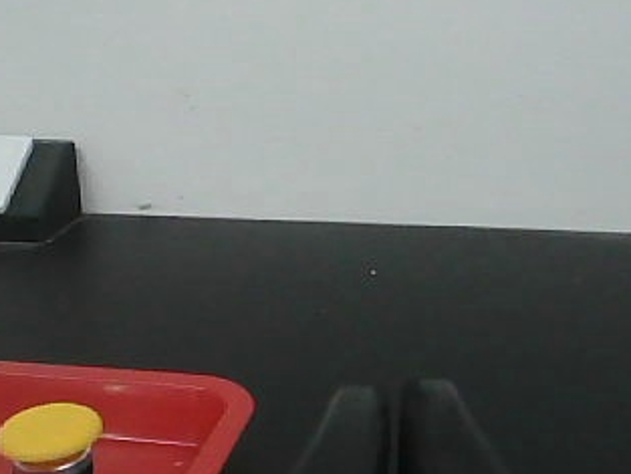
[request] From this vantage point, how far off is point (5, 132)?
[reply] approx. 93.0cm
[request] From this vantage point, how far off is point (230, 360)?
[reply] approx. 63.3cm
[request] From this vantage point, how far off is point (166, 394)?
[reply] approx. 53.3cm
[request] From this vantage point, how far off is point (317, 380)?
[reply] approx. 60.4cm
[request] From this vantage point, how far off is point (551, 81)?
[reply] approx. 83.7cm
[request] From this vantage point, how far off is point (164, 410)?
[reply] approx. 53.3cm
